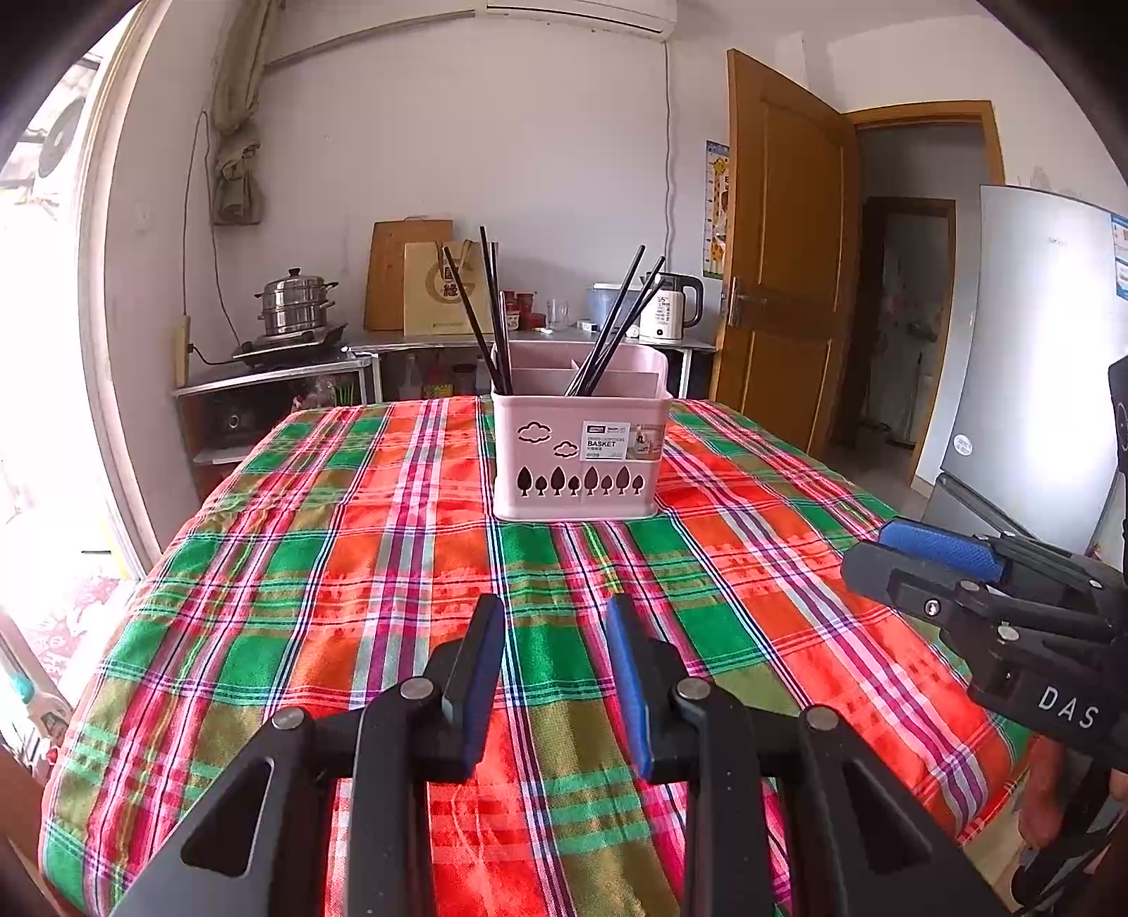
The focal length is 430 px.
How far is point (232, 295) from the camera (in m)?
1.233
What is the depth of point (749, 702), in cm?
20.9
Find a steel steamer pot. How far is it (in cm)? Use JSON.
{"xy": [296, 303], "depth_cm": 112.9}
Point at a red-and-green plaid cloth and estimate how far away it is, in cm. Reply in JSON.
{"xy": [352, 564], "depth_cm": 29.9}
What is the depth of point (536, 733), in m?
0.194
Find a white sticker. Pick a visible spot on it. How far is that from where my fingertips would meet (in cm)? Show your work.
Where the fingertips would meet: at (558, 606), depth ≈ 13.1 cm
White sticker: at (606, 441), depth ≈ 35.3 cm
Forward = object depth - fingertip depth = 35.3 - 13.1 = 22.2 cm
Right of the fingertips ≈ 3.9 cm
Down from the fingertips ≈ -7.8 cm
Distance = √(forward² + right² + down²) = √(22.2² + 3.9² + (-7.8)²) = 23.9 cm
